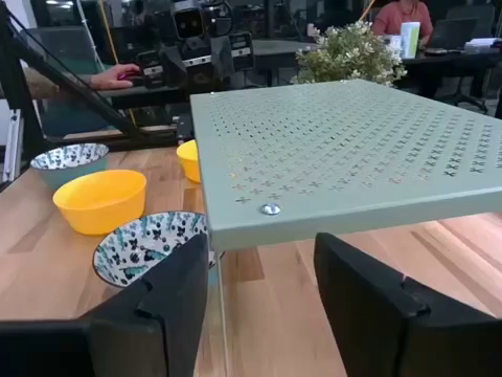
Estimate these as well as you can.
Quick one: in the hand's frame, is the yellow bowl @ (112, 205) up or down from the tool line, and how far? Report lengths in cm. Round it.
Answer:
11 cm down.
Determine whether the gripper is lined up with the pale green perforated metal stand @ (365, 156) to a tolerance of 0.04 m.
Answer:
No.
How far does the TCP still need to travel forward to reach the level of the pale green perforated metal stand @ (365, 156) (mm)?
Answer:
About 108 mm.
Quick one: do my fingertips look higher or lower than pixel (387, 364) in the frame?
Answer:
Higher.
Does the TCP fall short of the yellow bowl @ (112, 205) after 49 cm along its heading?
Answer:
No.
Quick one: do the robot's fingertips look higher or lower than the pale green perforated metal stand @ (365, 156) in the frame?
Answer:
Lower.
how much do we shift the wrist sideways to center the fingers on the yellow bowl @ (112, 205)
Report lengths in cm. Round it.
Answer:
16 cm to the left.
